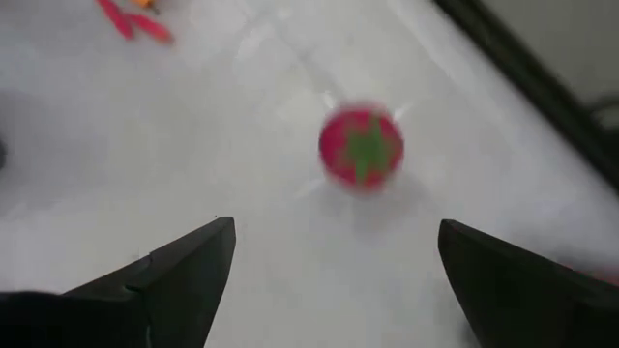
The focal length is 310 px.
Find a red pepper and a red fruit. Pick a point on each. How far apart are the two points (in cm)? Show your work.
Red pepper: pixel (149, 25), depth ≈ 31.8 cm
Red fruit: pixel (362, 143), depth ≈ 22.0 cm
Difference across the image ≈ 24.0 cm
Depth difference = 31.8 − 22.0 = 9.8 cm
Straight-line distance = √(difference across the image² + depth difference²) = √(24.0² + 9.8²) = 25.9 cm
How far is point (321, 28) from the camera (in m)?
0.29
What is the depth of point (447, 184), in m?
0.27
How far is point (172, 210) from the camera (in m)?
0.31
